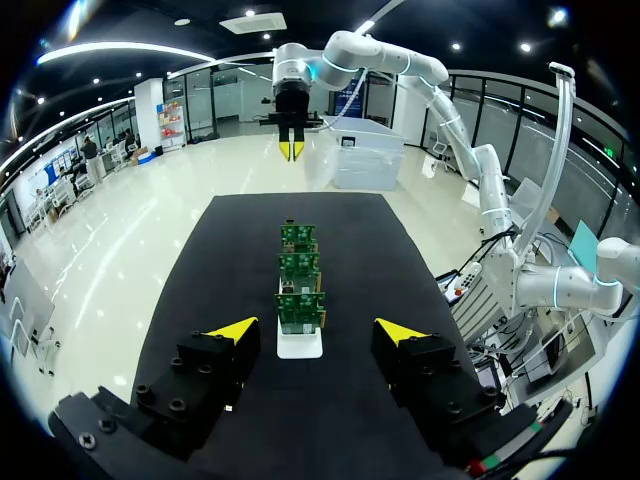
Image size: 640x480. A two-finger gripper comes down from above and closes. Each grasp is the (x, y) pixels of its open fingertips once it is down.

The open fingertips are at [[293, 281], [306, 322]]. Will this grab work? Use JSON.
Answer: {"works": true}

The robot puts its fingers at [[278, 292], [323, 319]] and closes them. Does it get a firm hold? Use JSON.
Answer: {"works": false, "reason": "slips"}

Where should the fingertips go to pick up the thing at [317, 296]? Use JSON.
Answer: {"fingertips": [[271, 306], [327, 298]]}

